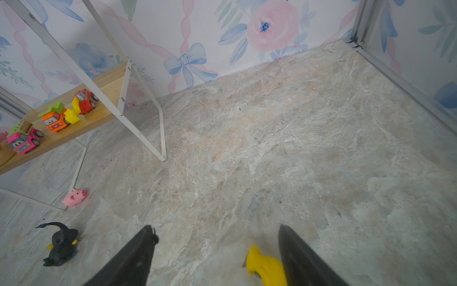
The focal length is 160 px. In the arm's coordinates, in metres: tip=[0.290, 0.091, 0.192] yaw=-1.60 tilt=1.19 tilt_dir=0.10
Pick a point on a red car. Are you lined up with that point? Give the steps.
Red car: pixel (85, 100)
Spot straight below the gripper: (250, 261)
Gap right in the image: about -0.241 m
Gap up in the image: about 0.220 m
Image right, in the arm's axes = (cos(yaw), sin(yaw)) = (cos(-1.60), sin(-1.60)) = (-0.029, -1.000)
Image up, in the arm's axes = (-sin(yaw), cos(yaw)) = (1.000, -0.029)
Move = gap right * image right + gap up * image up = -0.241 * (-0.029, -1.000) + 0.220 * (1.000, -0.029) = (0.227, 0.235) m
New position = tip + move = (0.290, 0.091) + (0.227, 0.235) = (0.517, 0.326) m
Length of the move = sqrt(0.227^2 + 0.235^2) = 0.327 m
Lined up (within 0.02 m)? 0.327 >= 0.02, so no
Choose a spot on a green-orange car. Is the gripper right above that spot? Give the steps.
Green-orange car: pixel (55, 117)
Spot straight below the gripper: (250, 261)
Gap right in the image: about -0.287 m
Gap up in the image: about 0.192 m
Image right, in the arm's axes = (cos(yaw), sin(yaw)) = (cos(-1.60), sin(-1.60)) = (-0.029, -1.000)
Image up, in the arm's axes = (-sin(yaw), cos(yaw)) = (1.000, -0.029)
Move = gap right * image right + gap up * image up = -0.287 * (-0.029, -1.000) + 0.192 * (1.000, -0.029) = (0.200, 0.281) m
New position = tip + move = (0.290, 0.091) + (0.200, 0.281) = (0.490, 0.372) m
Length of the move = sqrt(0.200^2 + 0.281^2) = 0.345 m
Lined up (within 0.02 m)? 0.345 >= 0.02, so no
